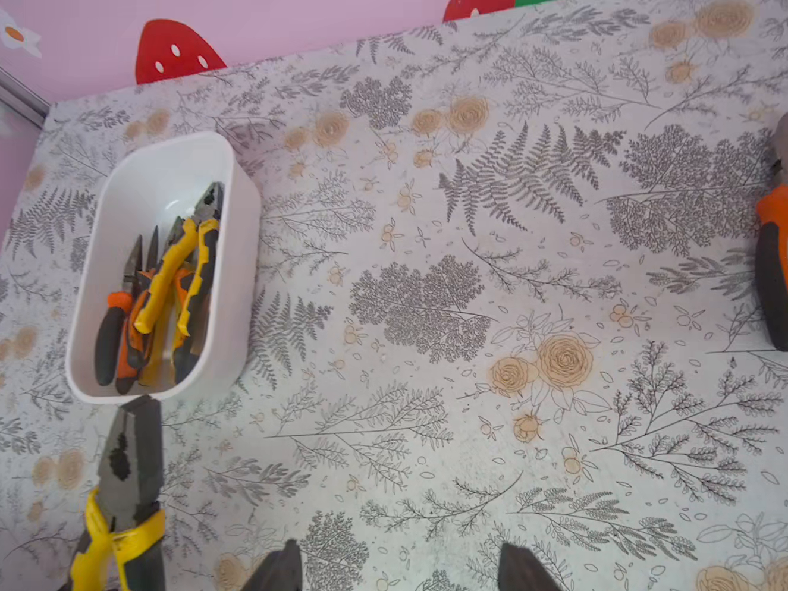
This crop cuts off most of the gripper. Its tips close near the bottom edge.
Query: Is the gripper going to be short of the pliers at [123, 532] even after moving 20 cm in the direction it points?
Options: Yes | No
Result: No
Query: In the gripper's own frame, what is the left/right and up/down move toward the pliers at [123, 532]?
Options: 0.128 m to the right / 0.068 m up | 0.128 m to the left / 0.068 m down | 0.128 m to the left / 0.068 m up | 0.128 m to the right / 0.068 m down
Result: 0.128 m to the left / 0.068 m down
